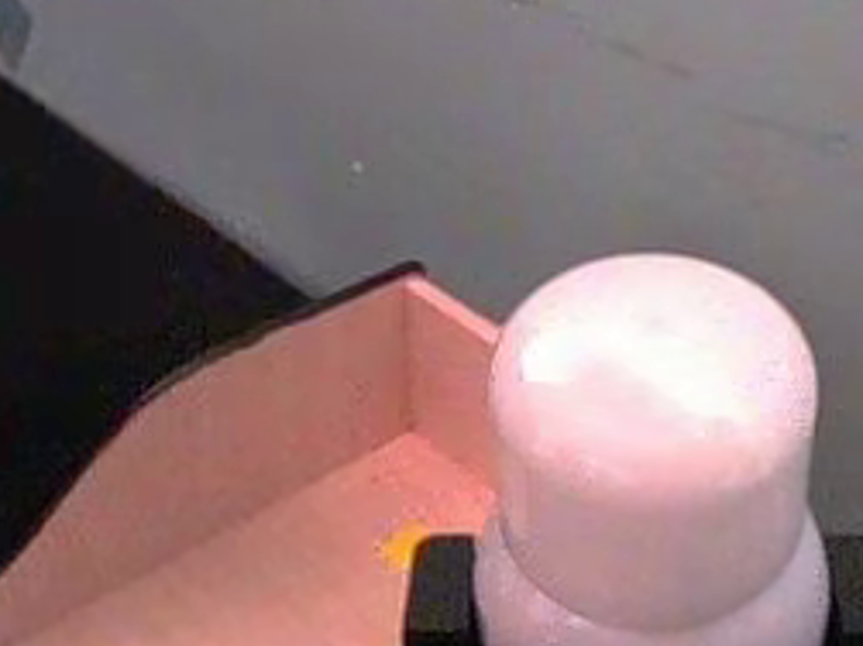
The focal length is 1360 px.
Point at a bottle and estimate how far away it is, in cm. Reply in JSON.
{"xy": [651, 592], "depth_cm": 13.4}
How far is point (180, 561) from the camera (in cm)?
35.5
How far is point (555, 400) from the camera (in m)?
0.132
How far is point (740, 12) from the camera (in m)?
0.384
